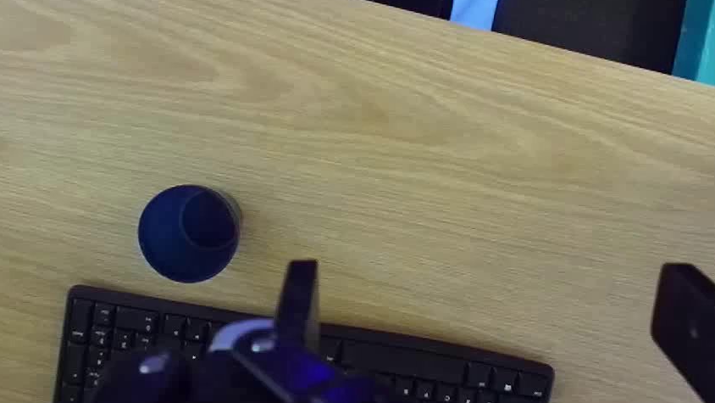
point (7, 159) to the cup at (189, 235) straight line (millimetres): 171
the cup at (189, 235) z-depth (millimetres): 545
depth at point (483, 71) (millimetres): 549
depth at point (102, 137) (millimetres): 548
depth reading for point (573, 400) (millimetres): 592
